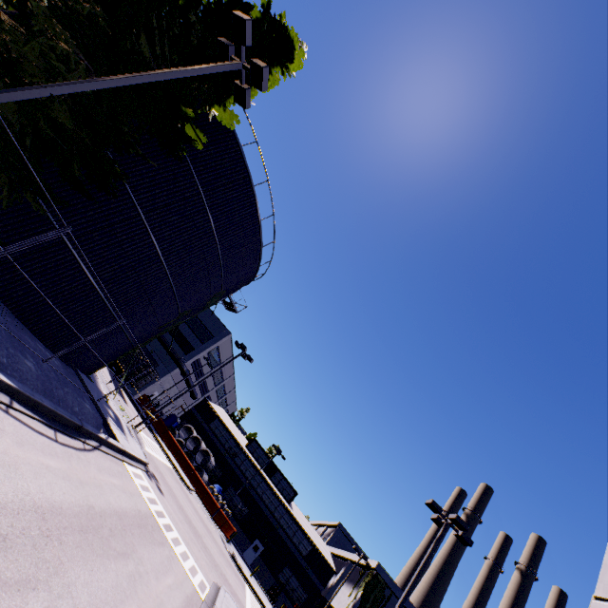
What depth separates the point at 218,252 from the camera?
17.5 meters

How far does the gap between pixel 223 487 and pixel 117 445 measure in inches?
1406

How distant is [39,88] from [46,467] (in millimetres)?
8820

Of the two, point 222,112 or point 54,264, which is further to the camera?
point 222,112

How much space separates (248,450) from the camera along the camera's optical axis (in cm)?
4891

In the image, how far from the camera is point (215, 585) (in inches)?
591

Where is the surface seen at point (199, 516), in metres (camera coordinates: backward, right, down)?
(-26.44, -9.13, 18.46)

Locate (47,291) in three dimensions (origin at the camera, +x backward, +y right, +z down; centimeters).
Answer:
(-1248, -1055, -53)

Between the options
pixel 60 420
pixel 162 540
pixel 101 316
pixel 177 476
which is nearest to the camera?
pixel 60 420

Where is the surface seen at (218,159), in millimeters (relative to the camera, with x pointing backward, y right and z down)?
(-15578, -4357, -7424)

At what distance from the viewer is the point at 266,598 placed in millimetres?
33750

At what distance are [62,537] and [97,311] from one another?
10.7m

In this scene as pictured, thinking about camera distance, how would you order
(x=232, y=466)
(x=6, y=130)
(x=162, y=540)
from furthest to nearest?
(x=232, y=466) > (x=162, y=540) > (x=6, y=130)

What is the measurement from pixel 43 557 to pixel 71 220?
459 inches

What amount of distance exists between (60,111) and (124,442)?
47.4 ft

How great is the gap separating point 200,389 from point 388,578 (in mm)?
37171

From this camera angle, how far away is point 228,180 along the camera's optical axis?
52.9 ft

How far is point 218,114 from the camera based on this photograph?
13.6 meters

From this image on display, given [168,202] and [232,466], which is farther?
[232,466]

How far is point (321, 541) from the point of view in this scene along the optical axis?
160 feet

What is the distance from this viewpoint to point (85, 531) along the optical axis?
6.90 m

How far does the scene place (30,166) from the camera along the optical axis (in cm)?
744

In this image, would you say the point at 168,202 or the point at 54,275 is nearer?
the point at 54,275
